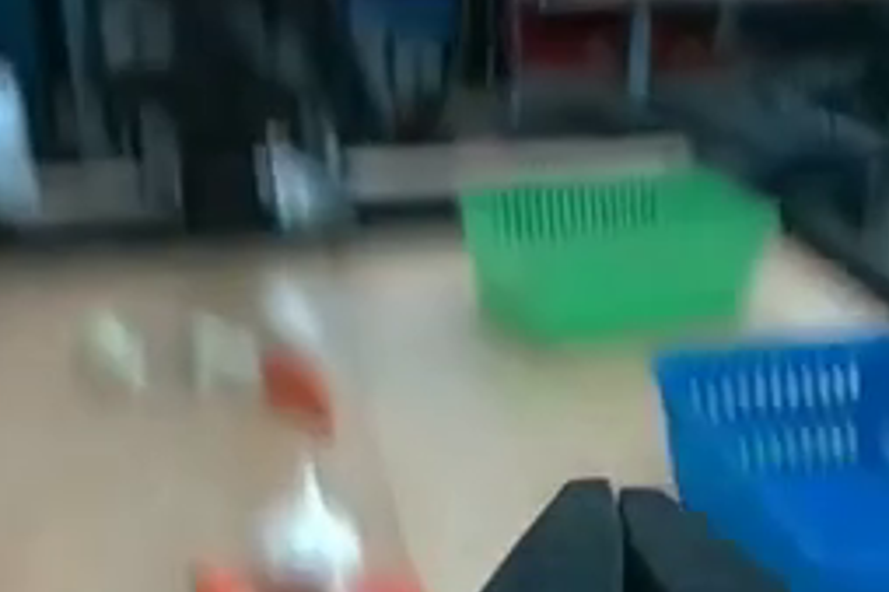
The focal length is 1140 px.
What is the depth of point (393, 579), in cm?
41.2
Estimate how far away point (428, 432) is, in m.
0.515
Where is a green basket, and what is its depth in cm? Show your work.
Location: (617, 257)
Endpoints: (476, 269), (765, 240)
Apparent size = √((765 - 476)² + (269 - 240)²) = 290 px
Physical size ≈ 15.7 cm
Depth = focal length · physical size / apparent size = 1140 · 15.7 / 290 = 61.7 cm
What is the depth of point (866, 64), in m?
3.741
